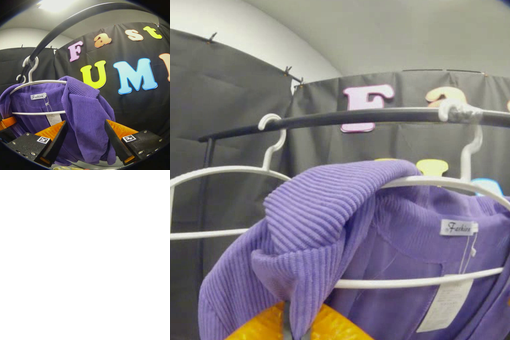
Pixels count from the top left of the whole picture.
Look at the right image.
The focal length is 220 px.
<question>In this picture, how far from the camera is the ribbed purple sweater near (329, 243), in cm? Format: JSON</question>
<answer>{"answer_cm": 9.8}</answer>
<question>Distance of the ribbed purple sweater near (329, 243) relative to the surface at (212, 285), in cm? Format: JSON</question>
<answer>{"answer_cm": 9.4}</answer>
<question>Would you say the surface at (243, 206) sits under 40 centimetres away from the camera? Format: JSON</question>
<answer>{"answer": false}</answer>
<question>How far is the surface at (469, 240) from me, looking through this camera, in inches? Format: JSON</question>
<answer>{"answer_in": 6.7}</answer>
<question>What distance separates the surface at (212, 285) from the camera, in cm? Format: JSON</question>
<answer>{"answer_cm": 10.7}</answer>
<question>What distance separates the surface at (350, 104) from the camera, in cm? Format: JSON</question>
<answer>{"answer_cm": 105.5}</answer>
